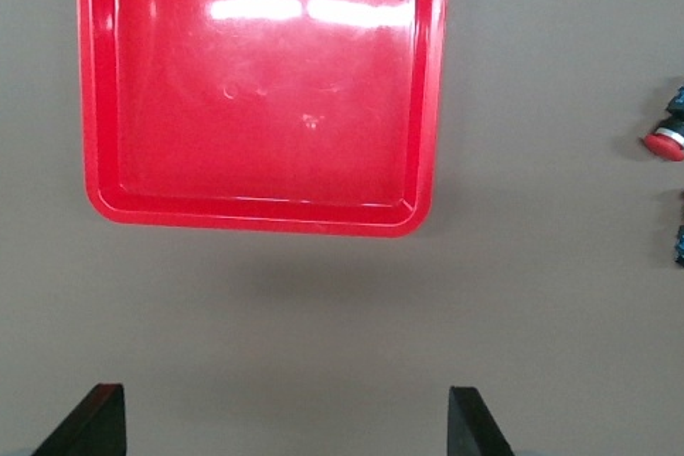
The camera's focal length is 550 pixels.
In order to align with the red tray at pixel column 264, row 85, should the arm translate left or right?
Left.
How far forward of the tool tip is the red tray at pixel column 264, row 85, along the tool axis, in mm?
378 mm.
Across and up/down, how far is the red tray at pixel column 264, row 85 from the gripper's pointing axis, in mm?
47 mm left, 131 mm up.
